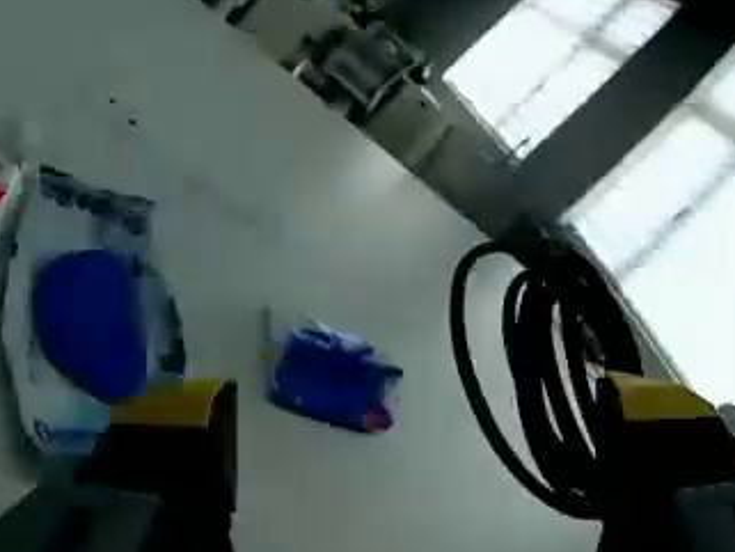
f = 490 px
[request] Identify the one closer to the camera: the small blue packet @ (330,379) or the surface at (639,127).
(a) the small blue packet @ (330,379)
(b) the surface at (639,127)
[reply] a
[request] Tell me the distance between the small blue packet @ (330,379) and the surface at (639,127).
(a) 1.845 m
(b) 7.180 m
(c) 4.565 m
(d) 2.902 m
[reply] d
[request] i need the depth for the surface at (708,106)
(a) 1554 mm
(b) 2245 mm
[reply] b
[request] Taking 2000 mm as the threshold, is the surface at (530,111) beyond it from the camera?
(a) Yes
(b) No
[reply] a
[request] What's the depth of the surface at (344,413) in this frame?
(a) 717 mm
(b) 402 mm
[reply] b
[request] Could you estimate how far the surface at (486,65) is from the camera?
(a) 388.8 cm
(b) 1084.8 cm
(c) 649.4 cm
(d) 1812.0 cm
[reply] a
